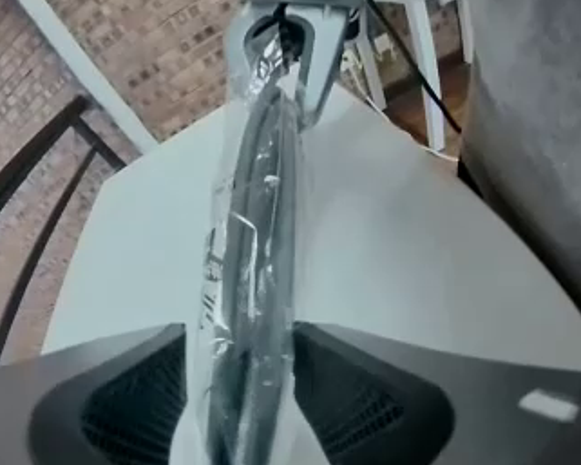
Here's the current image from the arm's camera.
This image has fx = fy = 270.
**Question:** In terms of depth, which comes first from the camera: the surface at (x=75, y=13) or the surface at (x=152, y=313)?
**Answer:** The surface at (x=152, y=313)

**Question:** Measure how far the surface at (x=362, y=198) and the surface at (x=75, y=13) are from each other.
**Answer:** About 57.5 inches

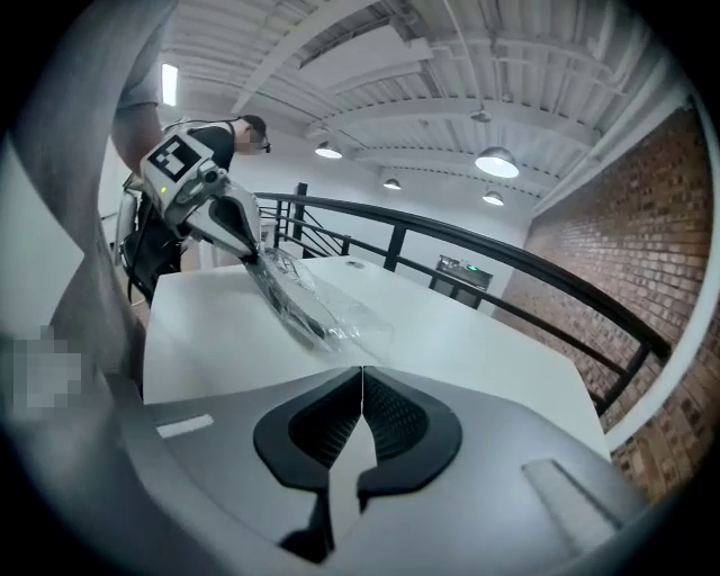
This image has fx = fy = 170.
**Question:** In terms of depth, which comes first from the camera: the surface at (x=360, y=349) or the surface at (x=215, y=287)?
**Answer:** The surface at (x=360, y=349)

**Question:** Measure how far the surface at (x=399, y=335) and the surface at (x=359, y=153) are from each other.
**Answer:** About 236.1 inches

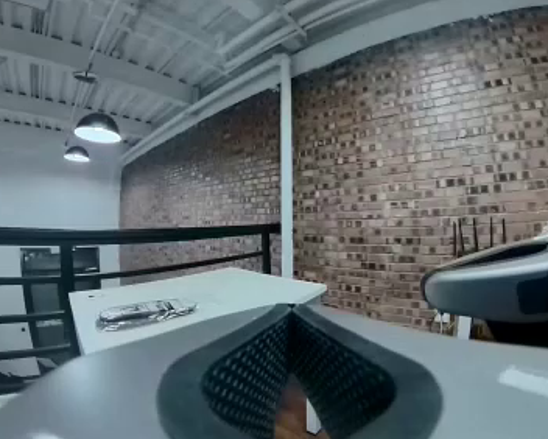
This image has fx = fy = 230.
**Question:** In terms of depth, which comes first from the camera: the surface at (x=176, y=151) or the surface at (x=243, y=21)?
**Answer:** The surface at (x=243, y=21)

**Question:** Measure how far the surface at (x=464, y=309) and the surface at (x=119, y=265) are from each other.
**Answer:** About 274.8 inches

